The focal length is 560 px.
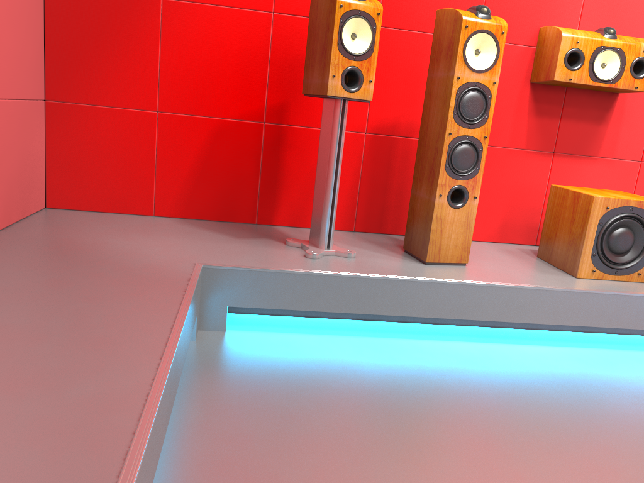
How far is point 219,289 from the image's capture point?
80.1 inches

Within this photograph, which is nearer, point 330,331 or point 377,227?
point 330,331

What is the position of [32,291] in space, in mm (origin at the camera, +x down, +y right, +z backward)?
(142, -822, -1584)

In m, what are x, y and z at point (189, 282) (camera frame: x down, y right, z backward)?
(0.13, -0.43, -1.80)

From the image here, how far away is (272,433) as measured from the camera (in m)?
1.46

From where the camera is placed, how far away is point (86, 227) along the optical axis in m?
2.37

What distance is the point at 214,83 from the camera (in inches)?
103

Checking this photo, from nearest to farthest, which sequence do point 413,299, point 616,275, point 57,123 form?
point 413,299 → point 616,275 → point 57,123

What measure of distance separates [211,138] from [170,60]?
1.30ft

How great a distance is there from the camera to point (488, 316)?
2192 mm

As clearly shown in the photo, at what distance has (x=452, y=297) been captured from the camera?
2.15 meters

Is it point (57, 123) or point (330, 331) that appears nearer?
point (330, 331)

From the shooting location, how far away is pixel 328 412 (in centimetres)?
159

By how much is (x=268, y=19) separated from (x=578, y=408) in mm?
2048

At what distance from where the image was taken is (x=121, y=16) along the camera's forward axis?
2.50 m

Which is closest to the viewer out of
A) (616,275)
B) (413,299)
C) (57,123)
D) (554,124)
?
(413,299)

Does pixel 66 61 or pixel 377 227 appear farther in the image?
pixel 377 227

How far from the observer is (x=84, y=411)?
1024mm

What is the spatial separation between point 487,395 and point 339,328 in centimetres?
65

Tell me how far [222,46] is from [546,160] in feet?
5.68

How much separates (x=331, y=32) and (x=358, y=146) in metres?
0.76

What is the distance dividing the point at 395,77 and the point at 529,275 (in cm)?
113

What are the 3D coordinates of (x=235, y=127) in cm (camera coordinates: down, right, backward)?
(-54, -41, -267)
